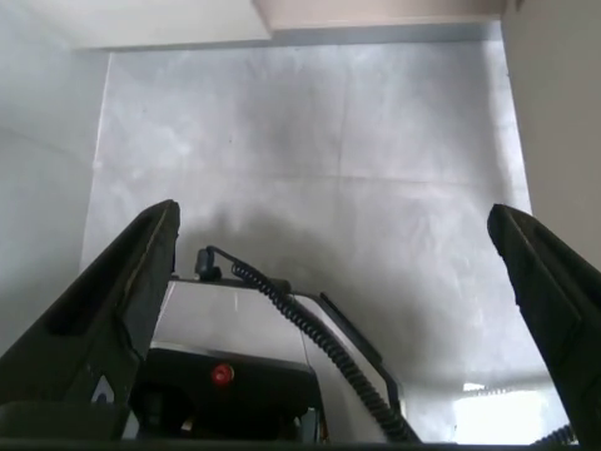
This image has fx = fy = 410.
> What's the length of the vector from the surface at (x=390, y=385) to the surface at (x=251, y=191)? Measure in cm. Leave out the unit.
48.4
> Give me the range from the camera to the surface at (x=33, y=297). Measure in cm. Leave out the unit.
83.1
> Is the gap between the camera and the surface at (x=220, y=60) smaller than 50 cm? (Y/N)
N
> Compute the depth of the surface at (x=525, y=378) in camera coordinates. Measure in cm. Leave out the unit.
71.8
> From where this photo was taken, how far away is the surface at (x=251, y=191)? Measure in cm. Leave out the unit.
85.0
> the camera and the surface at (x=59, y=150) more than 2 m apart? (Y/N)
N
